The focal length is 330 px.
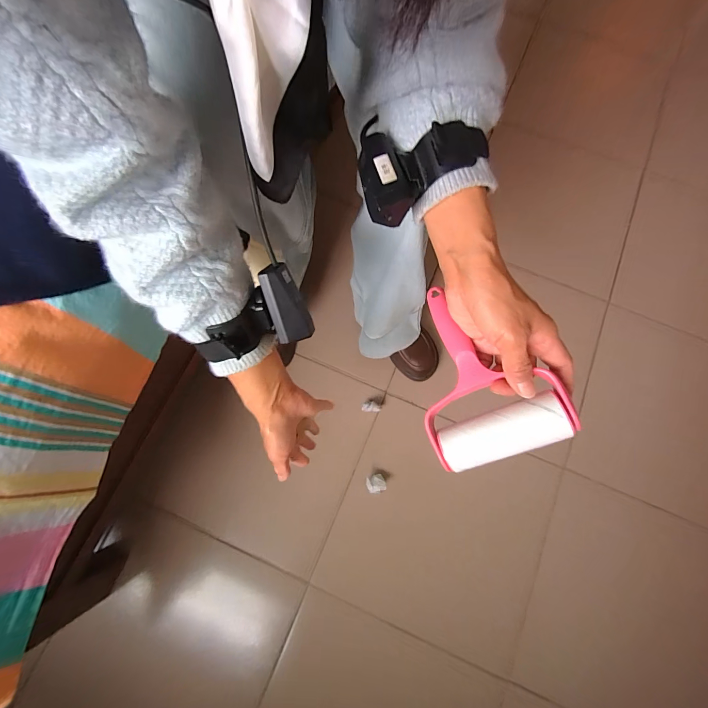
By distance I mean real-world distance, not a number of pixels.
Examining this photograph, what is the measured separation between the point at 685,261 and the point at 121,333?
159.9 centimetres

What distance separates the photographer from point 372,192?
261 millimetres

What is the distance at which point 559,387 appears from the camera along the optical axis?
0.881ft

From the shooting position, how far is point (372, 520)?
0.701 m

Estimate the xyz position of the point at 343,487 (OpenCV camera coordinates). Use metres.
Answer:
(-0.022, 0.283, 0.702)

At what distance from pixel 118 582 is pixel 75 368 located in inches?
22.60

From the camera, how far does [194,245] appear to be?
23.1 centimetres

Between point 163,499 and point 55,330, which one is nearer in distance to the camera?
point 55,330

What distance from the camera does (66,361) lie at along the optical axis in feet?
0.991

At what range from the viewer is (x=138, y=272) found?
0.228m

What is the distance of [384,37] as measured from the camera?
0.233 m

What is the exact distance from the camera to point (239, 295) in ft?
0.906

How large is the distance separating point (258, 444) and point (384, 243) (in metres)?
0.541

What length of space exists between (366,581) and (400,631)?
0.111 metres

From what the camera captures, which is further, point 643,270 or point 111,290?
point 643,270

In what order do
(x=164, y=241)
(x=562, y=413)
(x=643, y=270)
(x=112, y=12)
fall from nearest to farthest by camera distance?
(x=112, y=12), (x=164, y=241), (x=562, y=413), (x=643, y=270)

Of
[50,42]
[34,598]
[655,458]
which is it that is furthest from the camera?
[655,458]

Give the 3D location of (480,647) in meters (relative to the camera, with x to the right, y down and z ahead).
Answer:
(0.244, 0.566, 0.637)

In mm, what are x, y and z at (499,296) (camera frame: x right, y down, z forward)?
(108, -43, 246)

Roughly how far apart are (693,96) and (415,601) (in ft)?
6.658

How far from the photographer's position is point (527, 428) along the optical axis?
273 millimetres

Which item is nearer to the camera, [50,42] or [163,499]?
[50,42]

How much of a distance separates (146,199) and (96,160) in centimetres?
3.4
